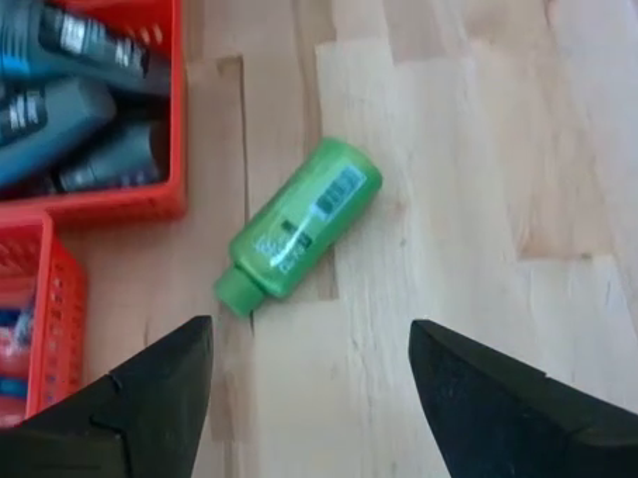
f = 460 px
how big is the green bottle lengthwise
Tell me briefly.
The longest measurement of the green bottle is around 97 mm.
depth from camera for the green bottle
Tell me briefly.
From the lens, the green bottle is about 214 mm away.
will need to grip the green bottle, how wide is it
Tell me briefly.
The green bottle has a width of 37 mm.
